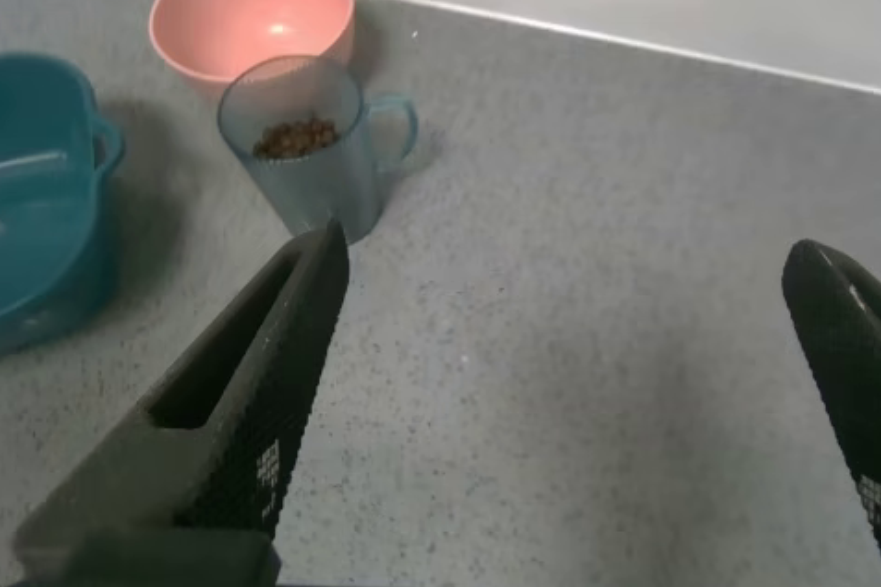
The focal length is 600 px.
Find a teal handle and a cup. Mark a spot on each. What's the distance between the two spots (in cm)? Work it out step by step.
Teal handle: at (106, 131), depth ≈ 37.3 cm
Cup: at (324, 183), depth ≈ 36.1 cm
Difference in the image plane ≈ 14.6 cm
Depth difference = 37.3 - 36.1 = 1.2 cm
Distance = √(difference in the image plane² + depth difference²) = √(14.6² + 1.2²) = 14.6 cm
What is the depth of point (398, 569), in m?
0.327
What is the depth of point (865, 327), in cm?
9.6
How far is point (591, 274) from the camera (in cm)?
42.5
